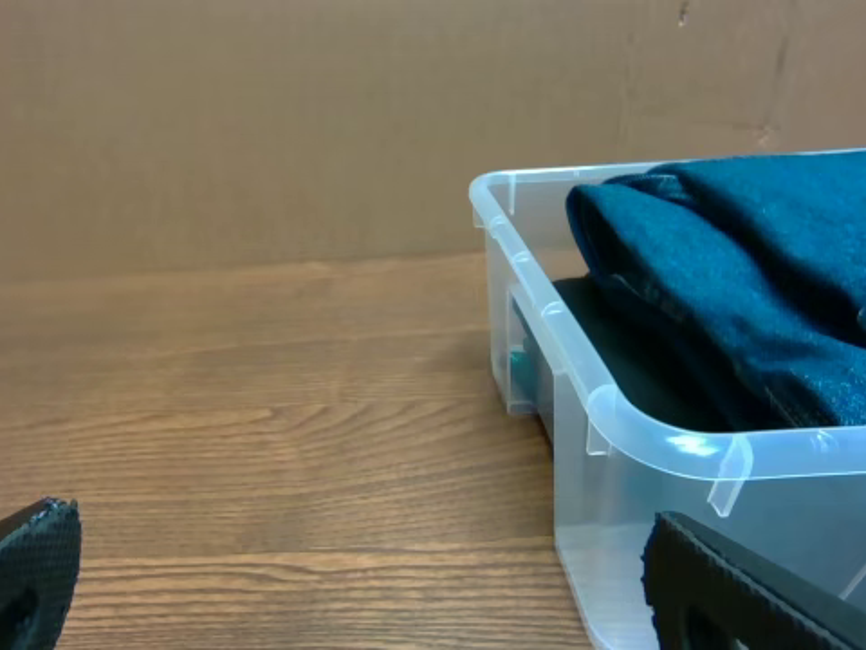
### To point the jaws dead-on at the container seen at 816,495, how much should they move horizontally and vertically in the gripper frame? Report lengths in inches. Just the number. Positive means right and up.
(5.1, -1.7)

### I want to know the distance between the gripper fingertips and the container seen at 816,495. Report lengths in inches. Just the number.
5.8

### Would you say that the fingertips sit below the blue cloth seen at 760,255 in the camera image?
yes

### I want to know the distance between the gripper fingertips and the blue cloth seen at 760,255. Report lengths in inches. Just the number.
9.7

